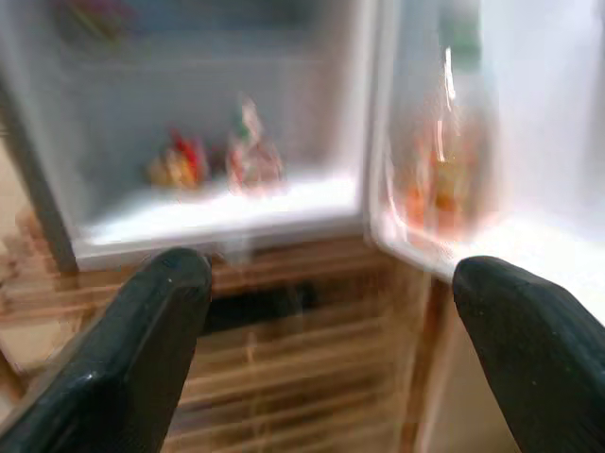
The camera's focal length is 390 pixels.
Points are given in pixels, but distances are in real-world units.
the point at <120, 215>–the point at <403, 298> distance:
43.1 centimetres.
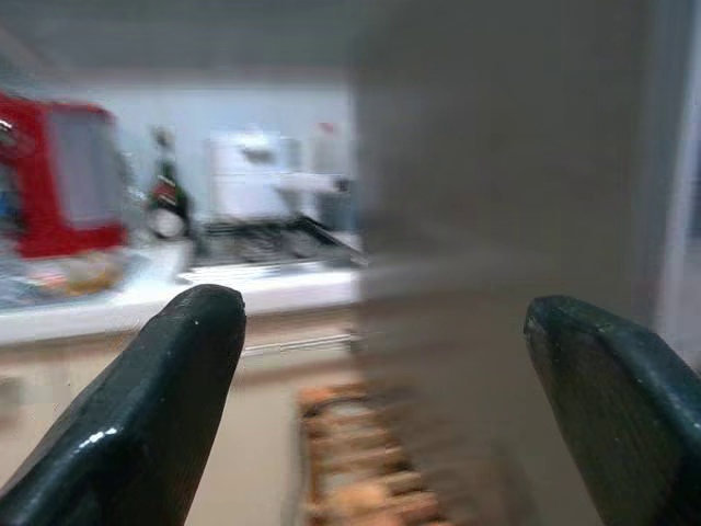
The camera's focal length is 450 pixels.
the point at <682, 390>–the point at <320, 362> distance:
61.7 centimetres.
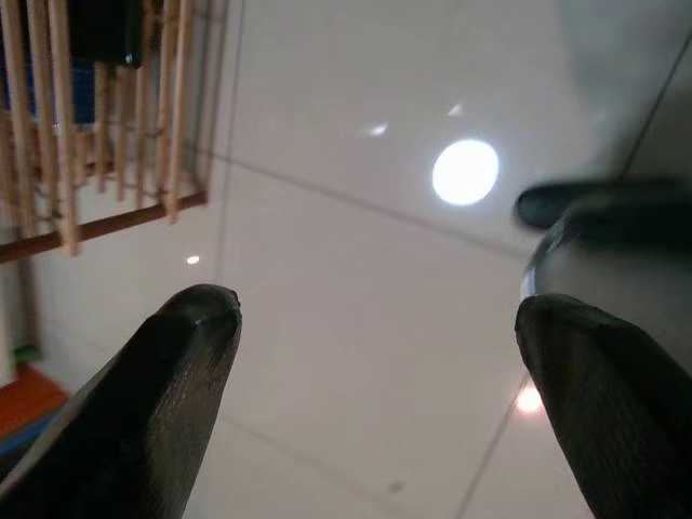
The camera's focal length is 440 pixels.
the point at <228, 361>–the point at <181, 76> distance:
66.2 centimetres.
